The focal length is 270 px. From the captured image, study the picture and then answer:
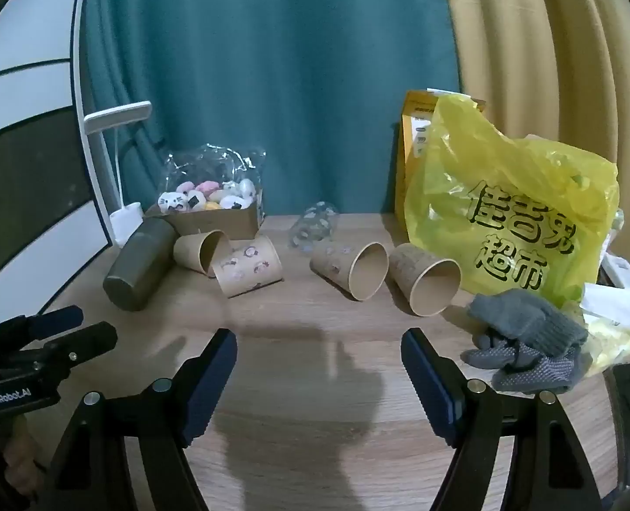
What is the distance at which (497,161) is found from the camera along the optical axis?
0.802 ft

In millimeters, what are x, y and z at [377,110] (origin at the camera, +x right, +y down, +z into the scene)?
(112, -263, 426)

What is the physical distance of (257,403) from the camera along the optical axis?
21.6cm

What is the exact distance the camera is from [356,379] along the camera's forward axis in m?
0.232

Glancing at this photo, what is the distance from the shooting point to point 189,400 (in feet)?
0.209

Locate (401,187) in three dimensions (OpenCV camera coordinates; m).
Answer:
(0.162, -0.129, 0.477)

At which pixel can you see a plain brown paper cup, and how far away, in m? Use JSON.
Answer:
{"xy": [201, 251], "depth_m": 0.382}

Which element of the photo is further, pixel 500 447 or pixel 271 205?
pixel 271 205

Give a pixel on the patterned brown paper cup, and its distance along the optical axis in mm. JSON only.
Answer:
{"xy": [247, 271], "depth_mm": 329}

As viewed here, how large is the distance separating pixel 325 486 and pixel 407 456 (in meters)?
0.068

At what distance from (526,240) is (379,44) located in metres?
0.408

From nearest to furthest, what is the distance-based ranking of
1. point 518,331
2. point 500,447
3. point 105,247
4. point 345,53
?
point 500,447 → point 518,331 → point 345,53 → point 105,247

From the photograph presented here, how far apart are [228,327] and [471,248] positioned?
324 millimetres

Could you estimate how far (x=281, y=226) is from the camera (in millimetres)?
541

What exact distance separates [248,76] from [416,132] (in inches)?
13.38

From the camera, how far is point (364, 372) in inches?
9.36

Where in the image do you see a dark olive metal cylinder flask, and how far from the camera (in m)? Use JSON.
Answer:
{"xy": [139, 270], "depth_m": 0.325}

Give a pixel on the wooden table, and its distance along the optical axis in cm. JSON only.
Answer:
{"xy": [323, 410], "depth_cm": 20.7}

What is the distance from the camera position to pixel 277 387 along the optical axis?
0.230 m

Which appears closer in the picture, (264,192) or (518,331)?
(518,331)

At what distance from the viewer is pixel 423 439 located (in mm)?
168
